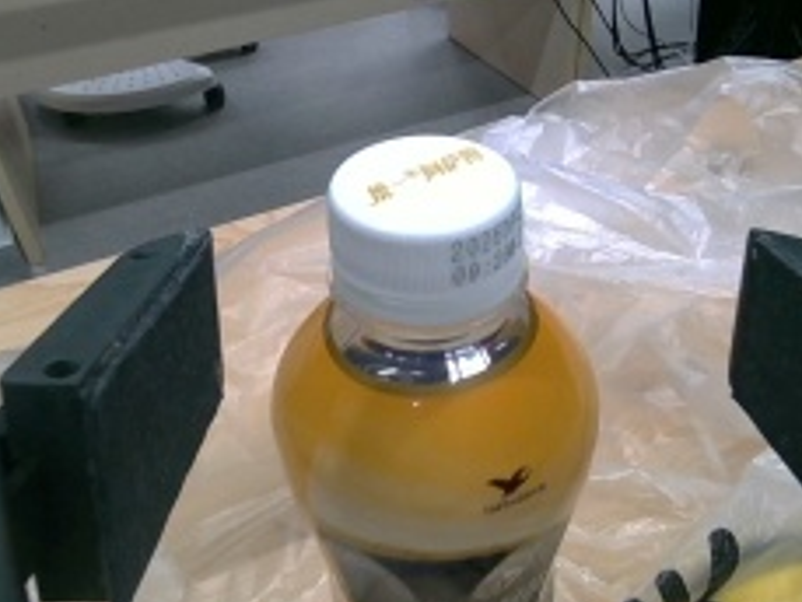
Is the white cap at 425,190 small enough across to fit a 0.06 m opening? Yes.
